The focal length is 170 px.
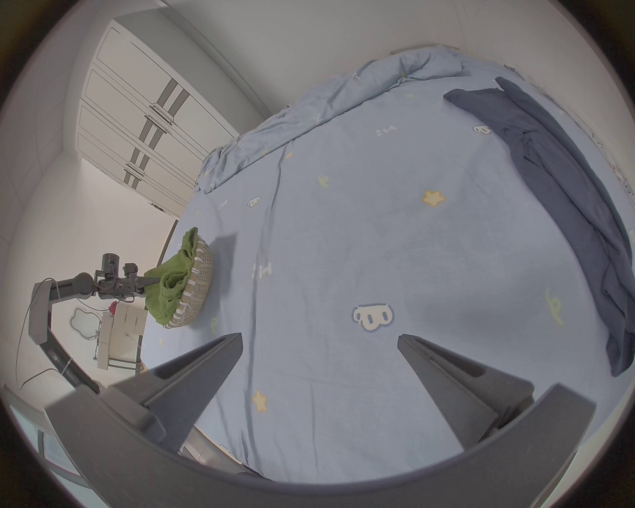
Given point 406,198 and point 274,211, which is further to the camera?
point 274,211

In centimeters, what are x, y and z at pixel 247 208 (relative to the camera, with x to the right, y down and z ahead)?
(-20.6, -13.7, 47.9)

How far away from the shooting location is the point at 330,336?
0.219m

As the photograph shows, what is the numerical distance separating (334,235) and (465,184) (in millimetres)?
233

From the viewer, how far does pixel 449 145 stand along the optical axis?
242 mm

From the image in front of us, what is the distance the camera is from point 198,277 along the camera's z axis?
1.077 feet

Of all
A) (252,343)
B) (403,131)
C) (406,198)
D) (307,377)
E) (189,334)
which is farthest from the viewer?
(189,334)

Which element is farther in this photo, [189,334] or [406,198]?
[189,334]

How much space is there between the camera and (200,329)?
0.367 meters

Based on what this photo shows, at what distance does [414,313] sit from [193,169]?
1.806m

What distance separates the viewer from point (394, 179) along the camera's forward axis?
27.3cm

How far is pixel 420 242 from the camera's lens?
0.212 m

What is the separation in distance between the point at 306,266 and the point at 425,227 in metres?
0.194

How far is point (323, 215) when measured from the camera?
316 millimetres

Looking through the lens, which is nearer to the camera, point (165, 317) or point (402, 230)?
point (402, 230)

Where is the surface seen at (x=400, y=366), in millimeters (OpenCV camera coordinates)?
(96, 129, 163)

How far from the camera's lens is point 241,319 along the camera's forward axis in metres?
0.310

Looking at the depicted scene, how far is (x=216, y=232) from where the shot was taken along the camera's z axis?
0.519 metres

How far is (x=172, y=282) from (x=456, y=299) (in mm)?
492

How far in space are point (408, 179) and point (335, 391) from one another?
34.0 centimetres

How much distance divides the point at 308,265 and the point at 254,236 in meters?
0.185

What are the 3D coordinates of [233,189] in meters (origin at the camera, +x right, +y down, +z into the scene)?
(-0.334, -0.258, 0.617)

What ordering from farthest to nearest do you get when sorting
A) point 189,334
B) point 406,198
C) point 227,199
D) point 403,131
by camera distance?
point 227,199 → point 189,334 → point 403,131 → point 406,198
